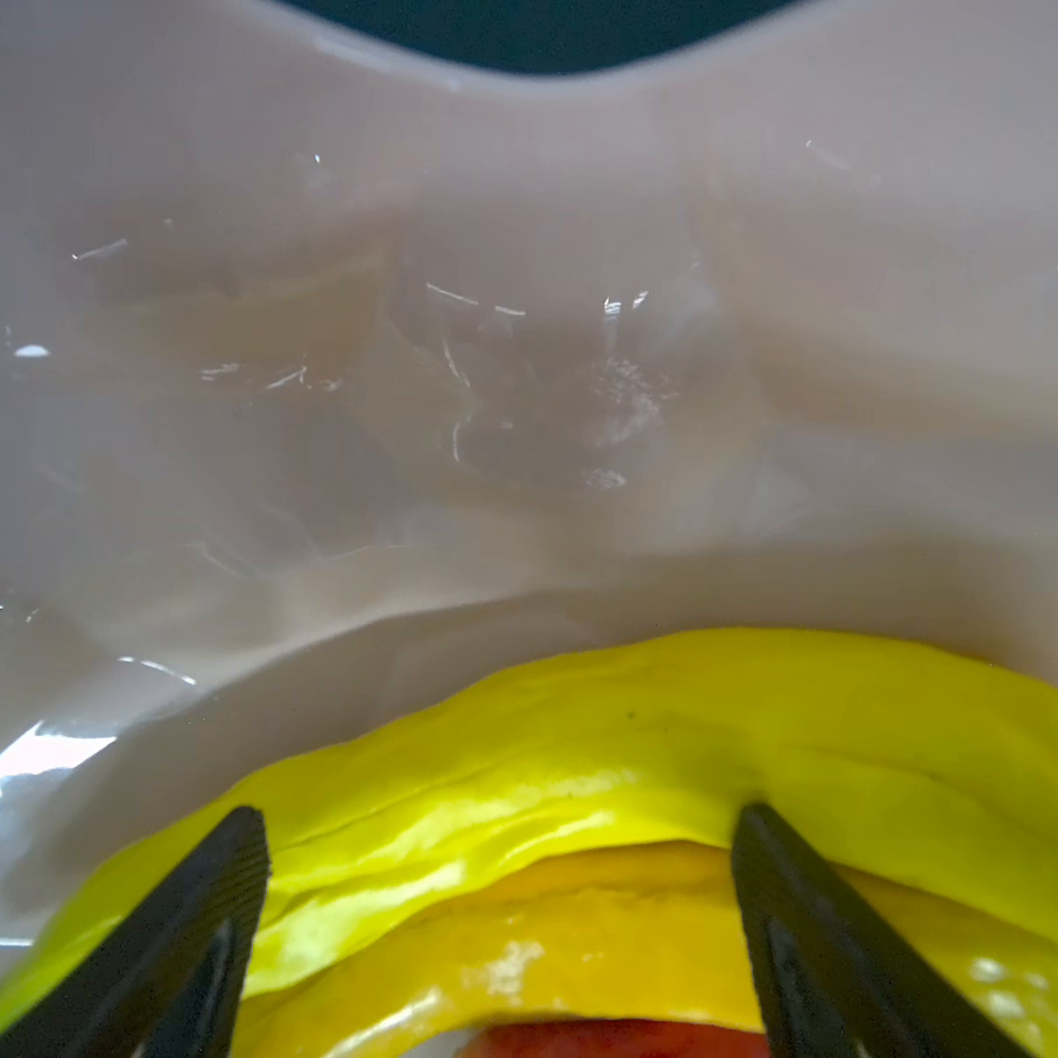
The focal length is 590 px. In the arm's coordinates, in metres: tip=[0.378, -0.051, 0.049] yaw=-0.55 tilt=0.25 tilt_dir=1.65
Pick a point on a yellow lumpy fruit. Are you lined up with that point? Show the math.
Yellow lumpy fruit: pixel (633, 714)
Spot straight below the gripper: (509, 812)
Gap right in the image ~ 0.021 m
Gap up in the image ~ 0.014 m
Image right, in the arm's axes = (cos(yaw), sin(yaw)) = (cos(-0.55), sin(-0.55)) = (0.853, -0.523)
Image up, in the arm's axes = (-sin(yaw), cos(yaw)) = (0.523, 0.853)
Move = gap right * image right + gap up * image up = 0.021 * (0.853, -0.523) + 0.014 * (0.523, 0.853) = (0.025, 0.001) m
Goal = tip + move = (0.378, -0.051) + (0.025, 0.001) = (0.403, -0.050) m
Length of the move = sqrt(0.025**2 + 0.001**2) = 0.025 m
Lined up (within 0.02 m)? 0.025 >= 0.02, so no
